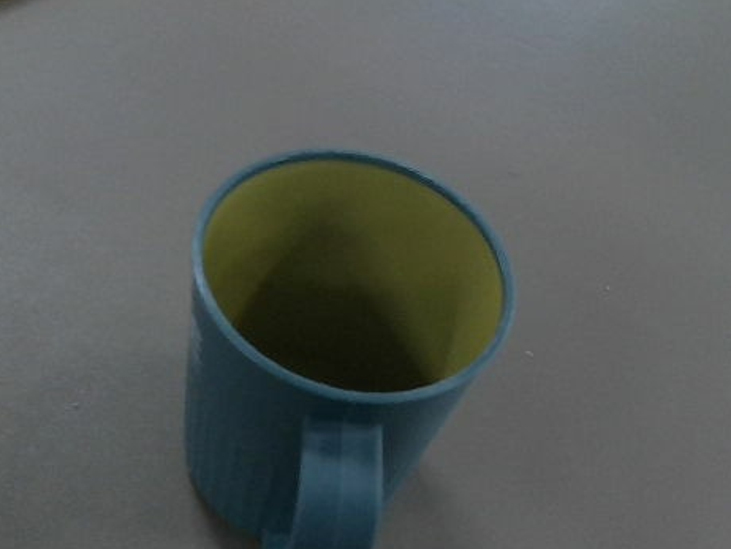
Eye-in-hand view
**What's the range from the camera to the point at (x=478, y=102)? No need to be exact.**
Estimated at 41 cm.

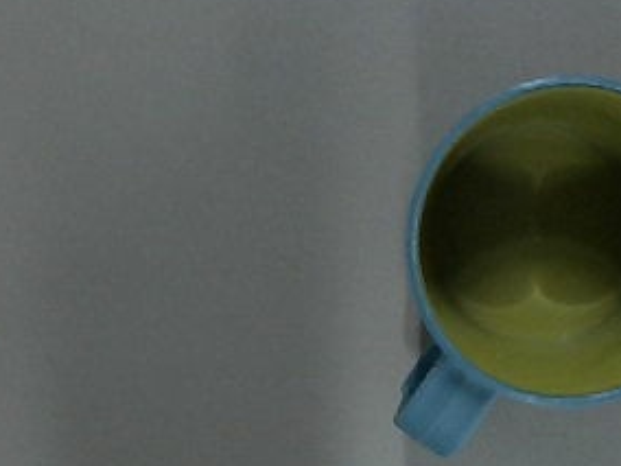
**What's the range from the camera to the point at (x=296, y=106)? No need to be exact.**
Estimated at 35 cm.

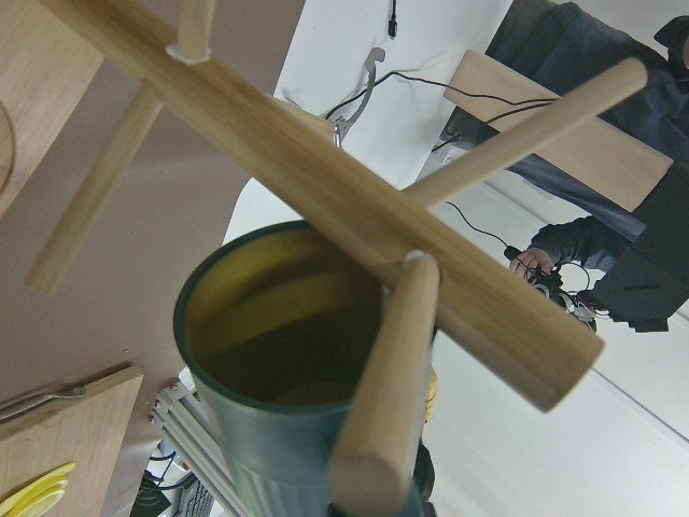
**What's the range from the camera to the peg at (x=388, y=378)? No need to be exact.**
Estimated at 9 cm.

